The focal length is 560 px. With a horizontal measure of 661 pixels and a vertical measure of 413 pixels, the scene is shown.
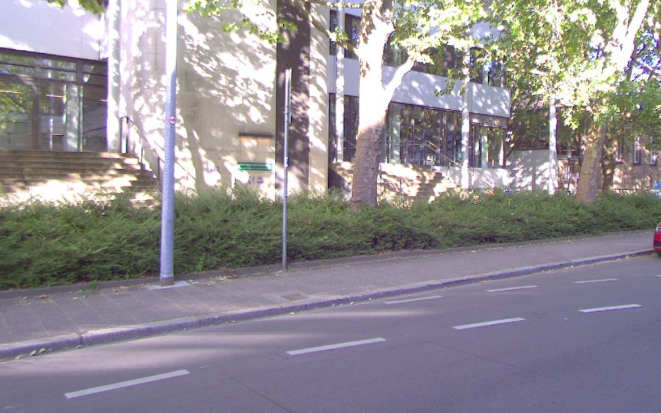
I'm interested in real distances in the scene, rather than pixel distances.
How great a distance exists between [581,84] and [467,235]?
7.12 m

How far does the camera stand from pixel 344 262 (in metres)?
10.1

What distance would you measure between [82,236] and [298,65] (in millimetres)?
12128

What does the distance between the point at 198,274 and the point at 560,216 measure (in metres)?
10.6

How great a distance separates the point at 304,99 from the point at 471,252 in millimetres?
9430

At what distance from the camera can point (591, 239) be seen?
14.7 metres

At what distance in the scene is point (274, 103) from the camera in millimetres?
18526

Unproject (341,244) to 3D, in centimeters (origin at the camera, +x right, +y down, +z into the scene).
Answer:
(20, 66, 1034)

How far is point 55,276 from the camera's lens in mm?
7655

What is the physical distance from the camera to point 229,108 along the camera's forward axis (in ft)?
57.6

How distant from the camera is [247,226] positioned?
31.6ft

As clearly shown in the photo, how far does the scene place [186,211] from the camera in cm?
1010

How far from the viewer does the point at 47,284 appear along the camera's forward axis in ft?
24.5

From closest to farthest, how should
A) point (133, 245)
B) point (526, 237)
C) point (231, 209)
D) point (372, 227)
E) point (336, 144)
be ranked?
point (133, 245) < point (231, 209) < point (372, 227) < point (526, 237) < point (336, 144)

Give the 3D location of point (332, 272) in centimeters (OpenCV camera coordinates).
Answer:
(4, 102, 917)

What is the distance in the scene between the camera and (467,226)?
1252 centimetres

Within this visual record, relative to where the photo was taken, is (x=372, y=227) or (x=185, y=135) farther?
(x=185, y=135)

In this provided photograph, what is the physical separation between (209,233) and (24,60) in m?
18.1

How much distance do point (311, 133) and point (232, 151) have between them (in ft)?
9.99

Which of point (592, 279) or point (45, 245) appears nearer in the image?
point (45, 245)

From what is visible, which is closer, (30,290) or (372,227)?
(30,290)

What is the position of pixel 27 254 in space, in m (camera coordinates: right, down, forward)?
(-3.96, 0.59, 7.62)

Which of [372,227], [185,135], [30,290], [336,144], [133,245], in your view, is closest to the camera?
[30,290]
